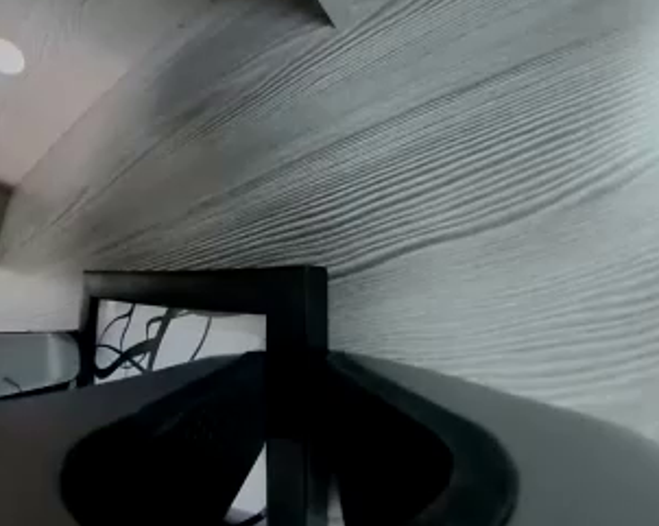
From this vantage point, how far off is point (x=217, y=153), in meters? 0.156 m.
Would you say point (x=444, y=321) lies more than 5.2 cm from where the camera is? Yes.
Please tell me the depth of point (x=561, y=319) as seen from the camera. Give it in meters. 0.085 m.
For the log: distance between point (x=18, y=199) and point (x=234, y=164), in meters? 0.417 m.
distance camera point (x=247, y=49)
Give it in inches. 6.4 in.
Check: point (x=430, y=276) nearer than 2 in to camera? No.
